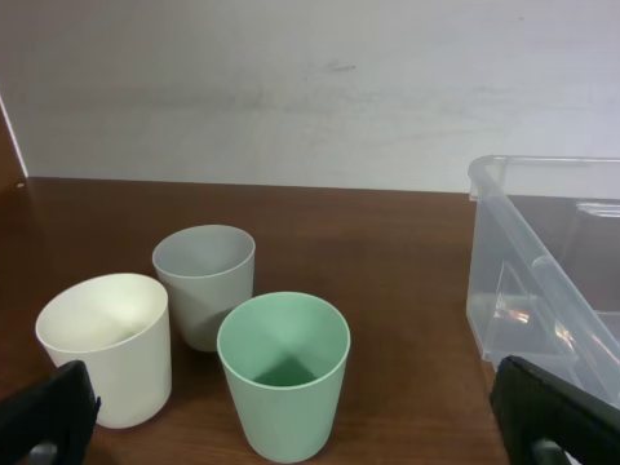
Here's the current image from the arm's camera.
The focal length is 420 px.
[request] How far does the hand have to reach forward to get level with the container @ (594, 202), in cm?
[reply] About 24.9 cm, forward only.
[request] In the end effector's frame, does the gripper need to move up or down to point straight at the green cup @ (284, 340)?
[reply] The gripper should go down.
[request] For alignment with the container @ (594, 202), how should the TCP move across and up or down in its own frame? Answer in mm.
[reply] It's 244 mm to the right and 55 mm down.
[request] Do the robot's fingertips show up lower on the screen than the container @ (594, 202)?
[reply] Yes.
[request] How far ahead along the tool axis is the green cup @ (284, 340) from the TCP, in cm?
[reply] That'd be 15.5 cm.
